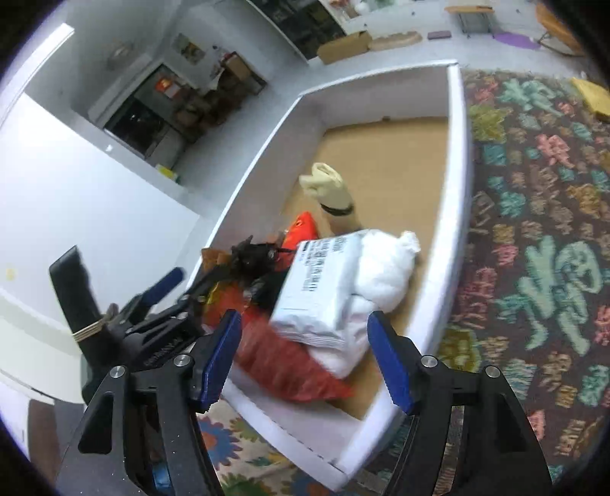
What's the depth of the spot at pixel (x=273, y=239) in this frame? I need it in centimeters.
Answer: about 37.6 cm
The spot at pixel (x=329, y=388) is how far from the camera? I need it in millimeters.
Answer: about 180 mm
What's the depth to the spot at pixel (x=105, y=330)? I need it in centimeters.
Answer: about 10.9 cm
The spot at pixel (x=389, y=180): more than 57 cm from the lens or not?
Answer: nope
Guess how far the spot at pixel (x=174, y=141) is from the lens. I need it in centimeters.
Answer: about 377.6 cm
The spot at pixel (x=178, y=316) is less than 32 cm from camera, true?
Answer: yep
